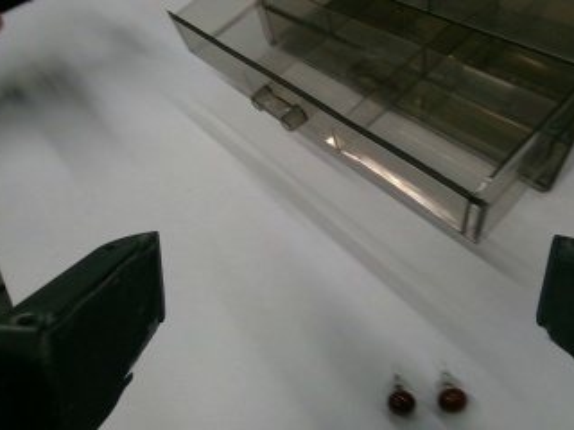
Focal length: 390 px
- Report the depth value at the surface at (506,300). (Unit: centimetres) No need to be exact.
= 17
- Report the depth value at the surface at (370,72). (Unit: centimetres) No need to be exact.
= 24
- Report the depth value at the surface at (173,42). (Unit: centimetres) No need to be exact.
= 36
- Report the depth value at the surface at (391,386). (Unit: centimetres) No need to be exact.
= 16
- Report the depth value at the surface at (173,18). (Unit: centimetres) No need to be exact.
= 25
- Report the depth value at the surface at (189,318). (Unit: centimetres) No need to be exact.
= 20
